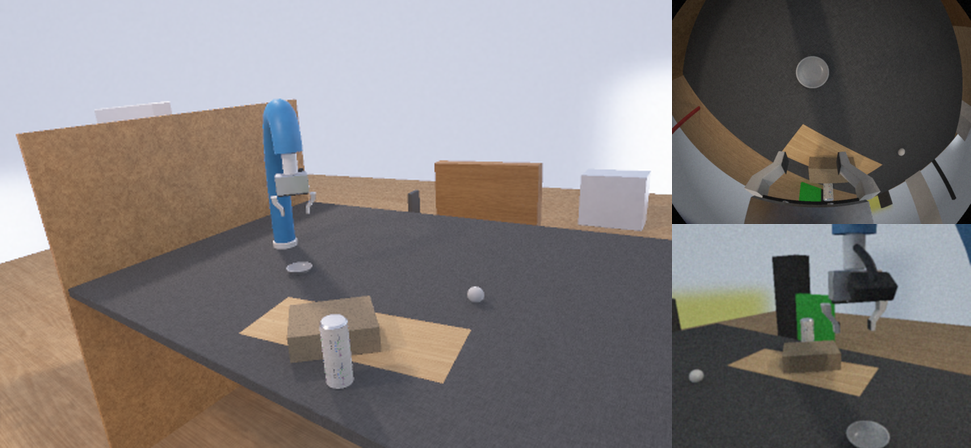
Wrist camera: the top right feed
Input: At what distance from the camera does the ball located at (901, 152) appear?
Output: approx. 0.409 meters
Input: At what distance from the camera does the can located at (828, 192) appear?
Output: approx. 0.460 meters
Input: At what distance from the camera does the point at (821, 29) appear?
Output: approx. 0.216 meters
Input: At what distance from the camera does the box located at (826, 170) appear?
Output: approx. 0.393 meters
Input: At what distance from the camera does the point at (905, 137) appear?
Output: approx. 0.400 meters
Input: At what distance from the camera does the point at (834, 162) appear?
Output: approx. 0.418 meters
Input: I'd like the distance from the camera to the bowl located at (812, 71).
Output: approx. 0.268 meters
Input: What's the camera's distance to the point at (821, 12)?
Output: approx. 0.190 meters
